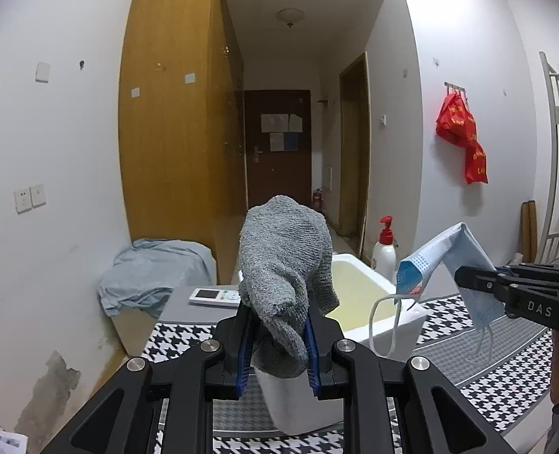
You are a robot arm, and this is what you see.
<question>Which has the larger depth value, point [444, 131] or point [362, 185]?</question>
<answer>point [362, 185]</answer>
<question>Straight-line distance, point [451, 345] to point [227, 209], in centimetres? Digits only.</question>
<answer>190.2</answer>
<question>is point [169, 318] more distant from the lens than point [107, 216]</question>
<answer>no</answer>
